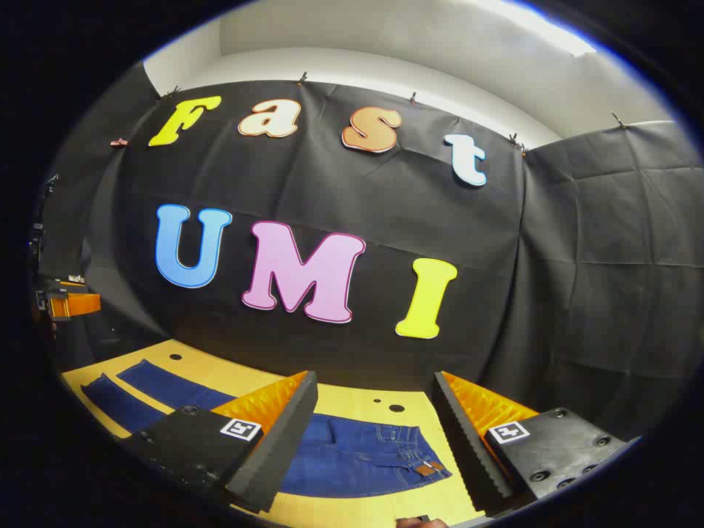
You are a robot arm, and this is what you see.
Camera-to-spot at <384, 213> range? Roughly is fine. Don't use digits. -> Seventy centimetres
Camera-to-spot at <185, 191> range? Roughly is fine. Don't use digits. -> Sixty centimetres
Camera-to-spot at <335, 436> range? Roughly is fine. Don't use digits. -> Forty-one centimetres
